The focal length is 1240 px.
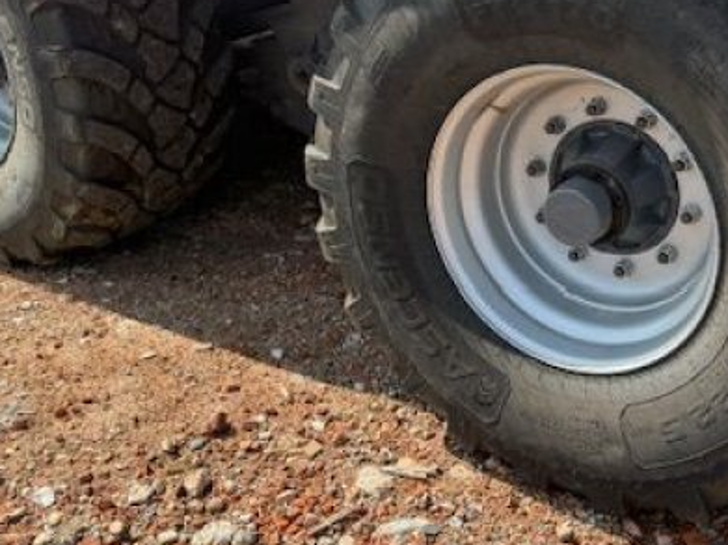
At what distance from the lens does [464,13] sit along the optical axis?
2.55 metres

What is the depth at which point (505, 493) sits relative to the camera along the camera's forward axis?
2.86 m

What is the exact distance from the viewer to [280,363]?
3452 mm

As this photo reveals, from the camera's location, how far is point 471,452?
2999 millimetres

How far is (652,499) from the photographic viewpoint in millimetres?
2638

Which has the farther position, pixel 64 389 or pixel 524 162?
pixel 64 389

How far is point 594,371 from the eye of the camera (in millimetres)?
2696

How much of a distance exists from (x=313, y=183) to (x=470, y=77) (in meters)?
0.50

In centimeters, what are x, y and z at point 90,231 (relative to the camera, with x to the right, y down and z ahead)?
(-84, -13, 389)

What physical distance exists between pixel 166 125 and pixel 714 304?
6.29ft

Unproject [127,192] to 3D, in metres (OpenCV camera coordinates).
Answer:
(-0.72, -0.25, 3.84)

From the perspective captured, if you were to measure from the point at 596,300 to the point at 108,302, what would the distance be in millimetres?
1654

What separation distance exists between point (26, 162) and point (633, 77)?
6.91 feet

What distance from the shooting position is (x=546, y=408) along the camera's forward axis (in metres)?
2.72

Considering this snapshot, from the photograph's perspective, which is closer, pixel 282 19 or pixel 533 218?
pixel 533 218

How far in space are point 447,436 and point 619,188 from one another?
2.60 feet

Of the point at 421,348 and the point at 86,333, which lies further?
the point at 86,333

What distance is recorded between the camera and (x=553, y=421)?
2.71m

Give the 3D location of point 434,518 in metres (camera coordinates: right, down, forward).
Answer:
(0.16, 0.55, 2.80)

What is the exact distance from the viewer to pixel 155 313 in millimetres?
3784

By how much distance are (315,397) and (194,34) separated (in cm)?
122
